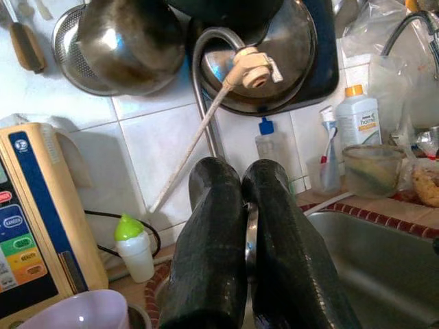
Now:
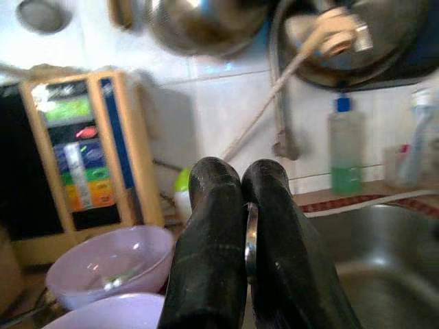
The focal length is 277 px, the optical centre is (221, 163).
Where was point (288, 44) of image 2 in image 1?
[210, 77]
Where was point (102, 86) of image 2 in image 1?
[14, 141]
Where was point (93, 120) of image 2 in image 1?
[7, 181]
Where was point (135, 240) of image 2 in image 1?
[80, 310]
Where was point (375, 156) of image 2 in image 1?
[300, 169]
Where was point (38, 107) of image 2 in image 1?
out of view
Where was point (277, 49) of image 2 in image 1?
[200, 83]
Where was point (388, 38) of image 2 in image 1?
[293, 67]
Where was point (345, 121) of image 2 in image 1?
[270, 142]
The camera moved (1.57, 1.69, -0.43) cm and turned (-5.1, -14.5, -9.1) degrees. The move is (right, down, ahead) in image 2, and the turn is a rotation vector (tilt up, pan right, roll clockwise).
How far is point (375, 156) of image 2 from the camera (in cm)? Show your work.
Match in image 1: (300, 169)
Lens distortion: small
Corrected for the turn = (300, 169) rotated by (5.1, 14.5, 9.1) degrees = (383, 163)
Shift in x = 383 - 375 = 8 px, too small to triangulate
Depth by eye ≈ 61.9 cm
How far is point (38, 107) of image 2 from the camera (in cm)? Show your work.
Match in image 1: out of view, so can't triangulate
Depth by eye ≈ 37.5 cm
